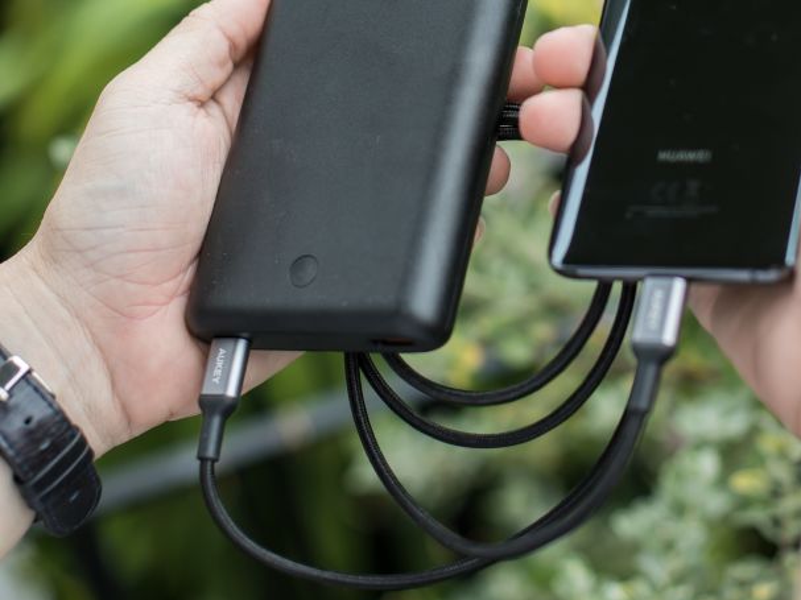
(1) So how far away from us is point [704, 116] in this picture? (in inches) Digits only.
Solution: 22.2
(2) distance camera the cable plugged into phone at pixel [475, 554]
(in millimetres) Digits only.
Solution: 525
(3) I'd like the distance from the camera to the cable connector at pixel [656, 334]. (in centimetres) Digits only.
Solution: 53.3
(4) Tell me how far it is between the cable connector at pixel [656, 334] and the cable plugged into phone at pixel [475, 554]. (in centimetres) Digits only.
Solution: 8.2
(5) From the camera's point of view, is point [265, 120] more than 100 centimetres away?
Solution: No.
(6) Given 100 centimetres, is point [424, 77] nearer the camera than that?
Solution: Yes.
